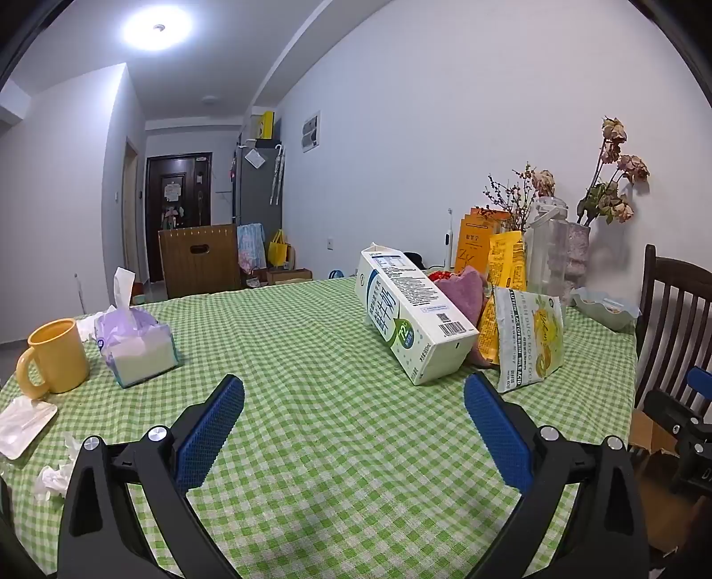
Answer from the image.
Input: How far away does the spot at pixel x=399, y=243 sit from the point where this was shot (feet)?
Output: approx. 4.7 ft
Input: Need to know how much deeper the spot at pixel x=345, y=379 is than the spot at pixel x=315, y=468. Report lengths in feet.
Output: approx. 0.4 ft
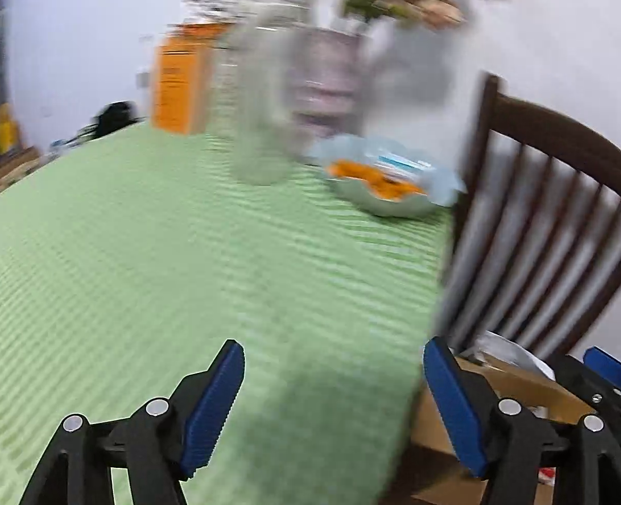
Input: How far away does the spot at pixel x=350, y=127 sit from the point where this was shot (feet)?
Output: approx. 2.0 ft
